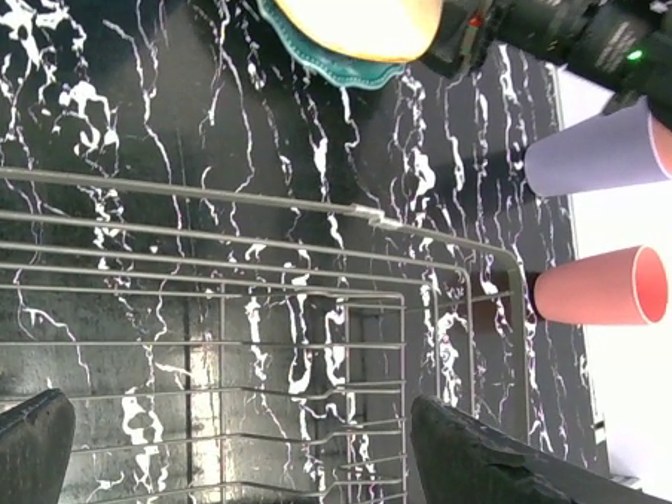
the spot where the dish rack at pixel (241, 357) is: what camera-relative move (left/right, up/down, forward/back) gets the pink cup at pixel (611, 289) there? [inches]
Answer:
14 left, 2 down, 5 back
Is the pink cup less than 4 inches wide?
Answer:
Yes
